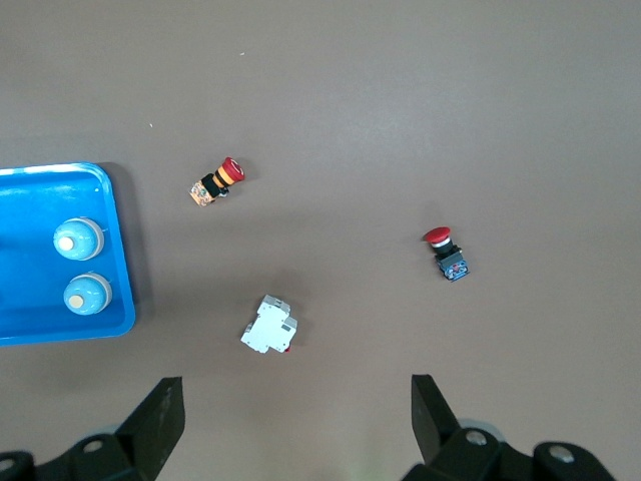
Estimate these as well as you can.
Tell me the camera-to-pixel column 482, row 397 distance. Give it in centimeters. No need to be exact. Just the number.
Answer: 65
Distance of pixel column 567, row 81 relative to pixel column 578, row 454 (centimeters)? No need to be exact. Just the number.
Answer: 61
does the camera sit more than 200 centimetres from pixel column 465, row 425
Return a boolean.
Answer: false
